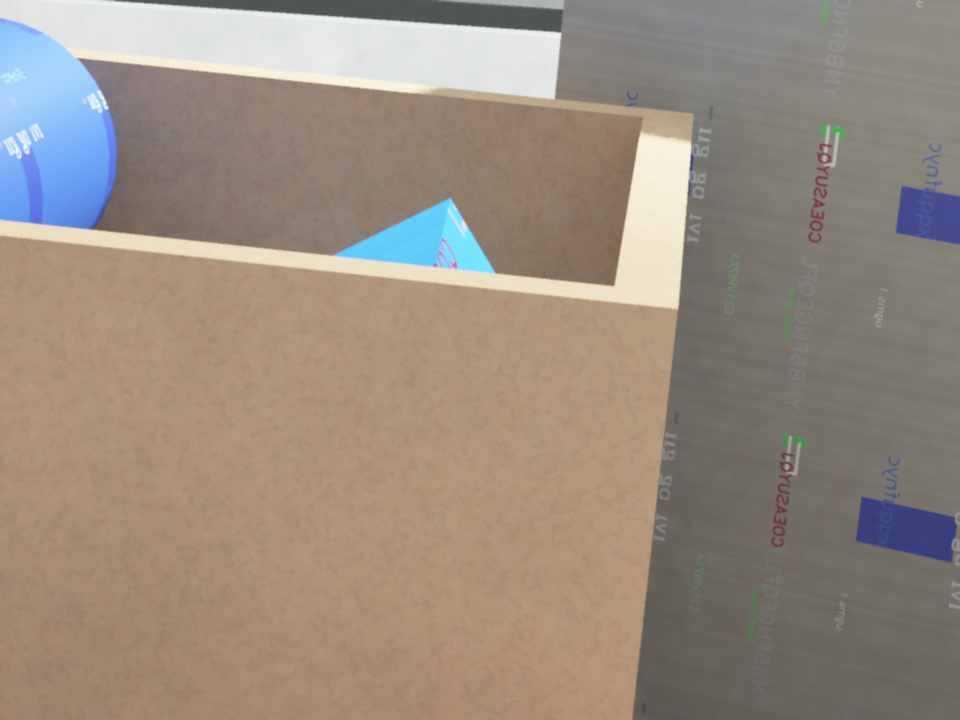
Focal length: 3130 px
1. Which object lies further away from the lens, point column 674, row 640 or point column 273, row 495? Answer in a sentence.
Point column 674, row 640 is further away.
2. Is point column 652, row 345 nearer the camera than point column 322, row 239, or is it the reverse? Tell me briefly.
Closer: point column 652, row 345
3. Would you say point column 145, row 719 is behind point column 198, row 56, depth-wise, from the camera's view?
no
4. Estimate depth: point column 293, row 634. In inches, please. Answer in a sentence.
It's 22.8 in away.
